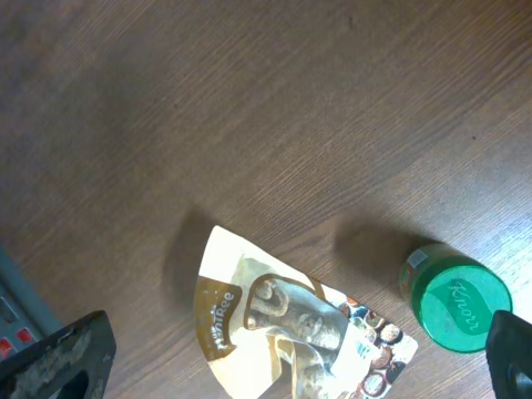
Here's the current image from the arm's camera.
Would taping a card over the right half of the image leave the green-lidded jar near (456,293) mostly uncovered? No
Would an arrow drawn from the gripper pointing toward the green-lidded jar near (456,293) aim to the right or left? Right
